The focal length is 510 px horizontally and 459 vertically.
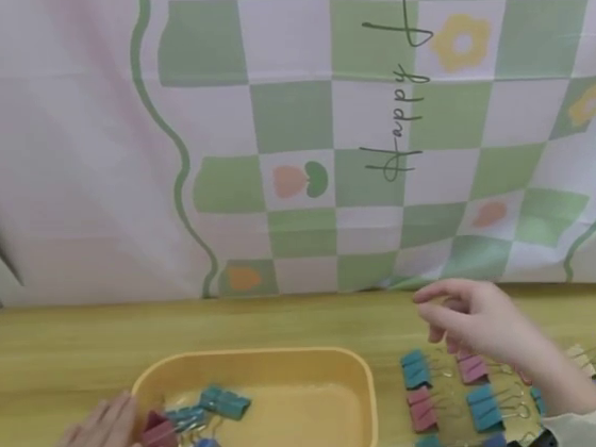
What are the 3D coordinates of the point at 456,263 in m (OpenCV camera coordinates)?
(0.225, 0.063, 0.698)

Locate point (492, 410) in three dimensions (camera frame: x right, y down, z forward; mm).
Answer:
(214, 230, 536)

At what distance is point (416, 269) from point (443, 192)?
16.2 cm

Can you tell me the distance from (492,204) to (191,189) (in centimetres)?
37.9

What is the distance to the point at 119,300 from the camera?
75.2 centimetres

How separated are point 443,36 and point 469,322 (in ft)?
0.99

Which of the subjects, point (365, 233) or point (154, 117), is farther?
point (365, 233)

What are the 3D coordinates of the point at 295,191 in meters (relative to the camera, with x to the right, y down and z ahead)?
(-0.002, -0.042, 0.609)

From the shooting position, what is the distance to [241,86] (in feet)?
1.72

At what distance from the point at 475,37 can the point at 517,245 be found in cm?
31.8

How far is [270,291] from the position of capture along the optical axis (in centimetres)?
74.2

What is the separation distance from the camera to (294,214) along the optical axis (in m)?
0.63

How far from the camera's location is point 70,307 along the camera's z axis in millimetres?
755

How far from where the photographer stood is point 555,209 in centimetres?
61.9

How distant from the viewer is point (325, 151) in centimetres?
58.3

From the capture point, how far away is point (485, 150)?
0.56 metres

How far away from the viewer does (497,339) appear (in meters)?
0.37

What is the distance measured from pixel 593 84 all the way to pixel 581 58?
0.05m

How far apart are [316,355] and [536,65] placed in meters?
0.43
